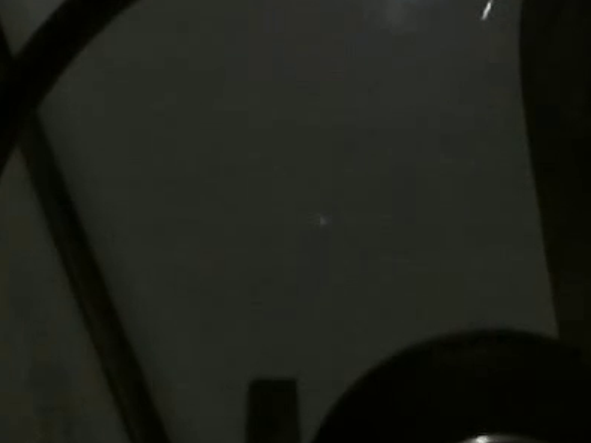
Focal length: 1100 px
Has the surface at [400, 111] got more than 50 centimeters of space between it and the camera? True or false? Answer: false
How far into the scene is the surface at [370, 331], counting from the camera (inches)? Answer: 18.1 inches
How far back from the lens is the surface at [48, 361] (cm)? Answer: 44.7 centimeters
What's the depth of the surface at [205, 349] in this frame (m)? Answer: 0.456 meters
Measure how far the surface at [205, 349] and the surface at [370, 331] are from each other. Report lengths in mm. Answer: 70 millimeters
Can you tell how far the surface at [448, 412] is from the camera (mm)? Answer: 149 millimeters
